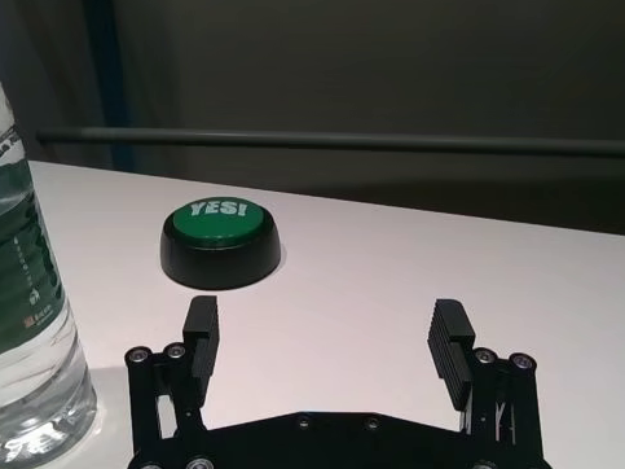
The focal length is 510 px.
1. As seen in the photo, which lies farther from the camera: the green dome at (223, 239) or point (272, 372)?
The green dome at (223, 239) is farther.
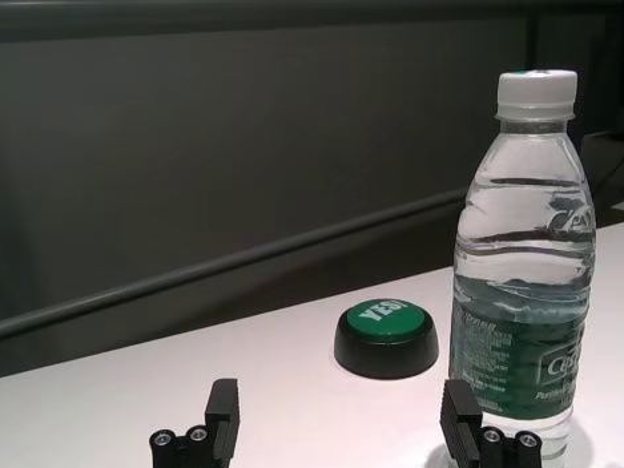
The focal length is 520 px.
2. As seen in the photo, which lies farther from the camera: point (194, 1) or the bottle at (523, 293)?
Point (194, 1) is farther.
